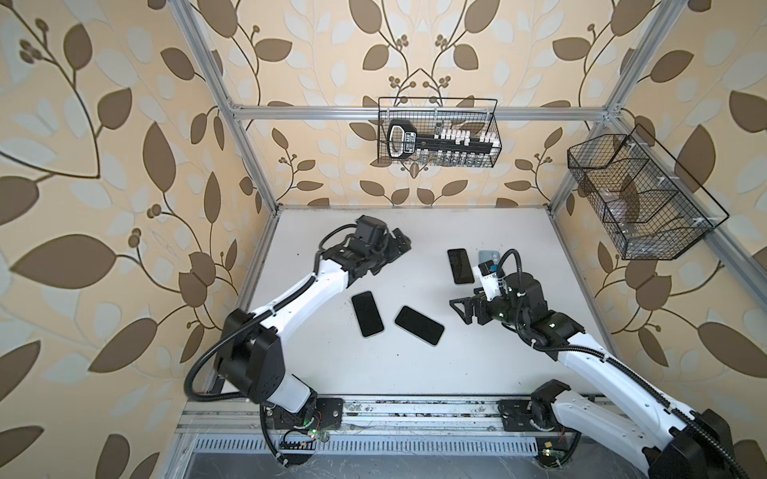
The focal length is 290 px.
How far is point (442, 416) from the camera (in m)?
0.761
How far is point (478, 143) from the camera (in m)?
0.839
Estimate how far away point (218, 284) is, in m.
0.906
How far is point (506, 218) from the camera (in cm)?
121.0
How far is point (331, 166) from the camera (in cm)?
110.6
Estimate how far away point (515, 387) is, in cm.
81.0
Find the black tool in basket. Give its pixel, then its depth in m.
(404, 142), 0.853 m
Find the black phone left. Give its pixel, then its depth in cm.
(370, 317), 91.7 cm
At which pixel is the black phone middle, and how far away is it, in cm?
(410, 319), 92.3 cm
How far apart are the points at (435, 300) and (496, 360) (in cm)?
24.5
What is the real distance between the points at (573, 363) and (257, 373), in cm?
53.0
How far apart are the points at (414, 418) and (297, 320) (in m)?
0.478
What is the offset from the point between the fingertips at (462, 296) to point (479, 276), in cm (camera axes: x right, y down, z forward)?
2.2, -6.6, -8.5
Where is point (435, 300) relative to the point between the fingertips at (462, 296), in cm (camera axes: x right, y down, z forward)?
-5.8, 3.8, 12.7
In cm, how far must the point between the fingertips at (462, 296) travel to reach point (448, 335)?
16.4
